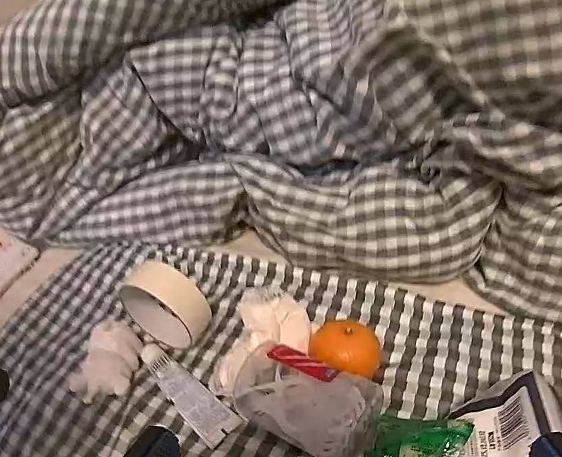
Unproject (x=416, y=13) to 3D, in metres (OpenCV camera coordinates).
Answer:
(0.090, -0.164, 0.272)

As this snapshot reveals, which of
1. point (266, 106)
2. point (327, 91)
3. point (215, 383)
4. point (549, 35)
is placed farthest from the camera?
point (266, 106)

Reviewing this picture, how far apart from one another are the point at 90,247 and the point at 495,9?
497mm

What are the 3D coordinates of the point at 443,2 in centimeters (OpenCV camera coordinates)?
(10.8, -17.3, 26.3)

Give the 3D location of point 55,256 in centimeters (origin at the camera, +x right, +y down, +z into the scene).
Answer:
(-30.9, 2.3, 51.4)

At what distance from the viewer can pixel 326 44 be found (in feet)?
1.118

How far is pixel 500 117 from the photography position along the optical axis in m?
0.284

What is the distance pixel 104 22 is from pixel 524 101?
382mm

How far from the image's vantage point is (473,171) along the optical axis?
0.331 meters

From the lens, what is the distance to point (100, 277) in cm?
44.4

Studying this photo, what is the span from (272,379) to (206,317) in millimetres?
93

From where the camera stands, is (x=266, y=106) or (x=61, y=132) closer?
(x=266, y=106)

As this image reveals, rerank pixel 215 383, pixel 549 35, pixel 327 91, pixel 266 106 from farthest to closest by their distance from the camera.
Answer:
pixel 266 106 > pixel 327 91 > pixel 215 383 > pixel 549 35

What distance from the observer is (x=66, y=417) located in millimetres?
300

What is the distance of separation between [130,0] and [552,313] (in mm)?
493

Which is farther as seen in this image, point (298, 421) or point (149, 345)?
point (149, 345)

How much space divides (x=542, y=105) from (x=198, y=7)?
1.102 feet

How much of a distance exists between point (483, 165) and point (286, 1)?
285 mm

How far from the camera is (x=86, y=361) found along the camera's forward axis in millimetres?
325

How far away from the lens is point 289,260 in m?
0.425

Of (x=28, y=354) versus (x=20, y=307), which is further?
(x=20, y=307)

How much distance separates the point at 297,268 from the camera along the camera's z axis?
415 mm

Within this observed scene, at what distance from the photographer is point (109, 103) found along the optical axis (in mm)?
449
